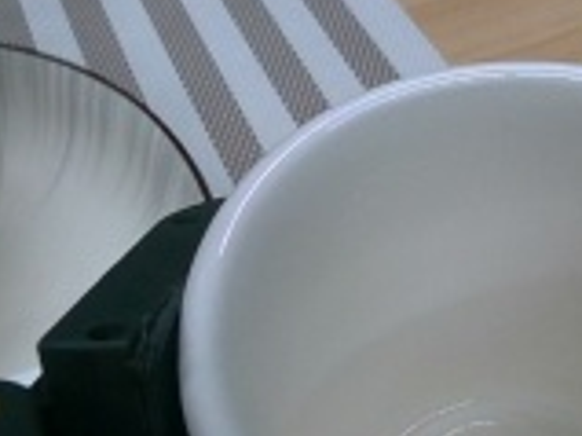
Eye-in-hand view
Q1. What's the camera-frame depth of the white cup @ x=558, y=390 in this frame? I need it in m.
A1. About 0.118 m.

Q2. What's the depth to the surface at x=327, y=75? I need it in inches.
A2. Somewhere near 9.5 in.

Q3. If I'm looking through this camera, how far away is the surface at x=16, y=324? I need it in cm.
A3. 19.3 cm or so.

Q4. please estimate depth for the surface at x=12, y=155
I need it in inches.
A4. Roughly 8.4 in.

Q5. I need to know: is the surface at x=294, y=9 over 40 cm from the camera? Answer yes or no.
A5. no

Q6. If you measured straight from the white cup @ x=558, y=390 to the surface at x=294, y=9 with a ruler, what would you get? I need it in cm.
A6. That's roughly 17.6 cm.

